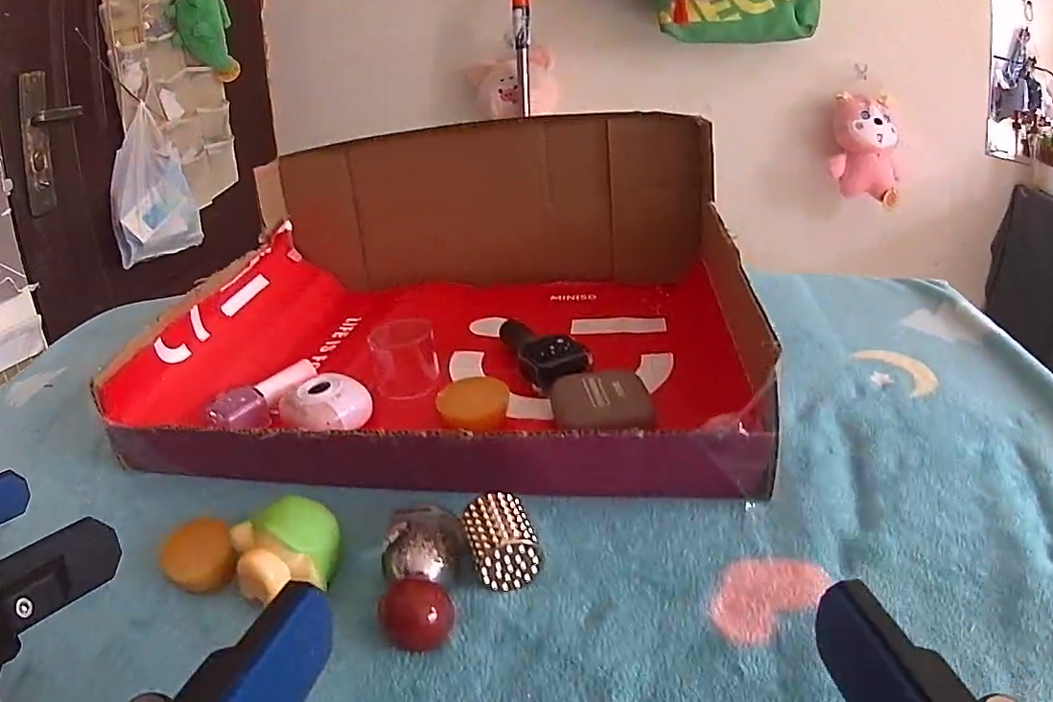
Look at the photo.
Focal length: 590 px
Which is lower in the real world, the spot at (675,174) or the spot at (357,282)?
spot at (357,282)
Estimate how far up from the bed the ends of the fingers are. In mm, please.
67
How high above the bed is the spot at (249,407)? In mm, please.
21
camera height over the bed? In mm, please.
167
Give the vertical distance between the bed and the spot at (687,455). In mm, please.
30
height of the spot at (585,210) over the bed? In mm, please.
68
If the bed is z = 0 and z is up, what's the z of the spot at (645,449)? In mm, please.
33
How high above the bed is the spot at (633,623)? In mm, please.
0
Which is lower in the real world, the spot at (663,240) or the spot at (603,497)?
spot at (603,497)
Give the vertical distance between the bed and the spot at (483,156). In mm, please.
116
